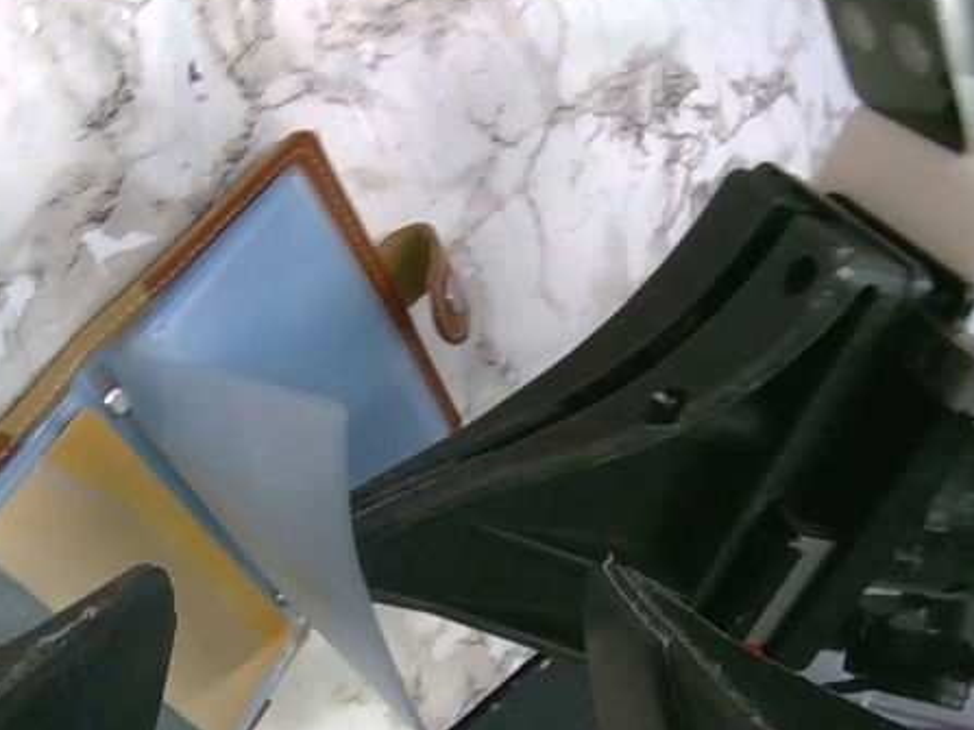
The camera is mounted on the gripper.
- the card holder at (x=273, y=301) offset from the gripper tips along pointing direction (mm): 97
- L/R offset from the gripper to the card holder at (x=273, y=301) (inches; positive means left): +1
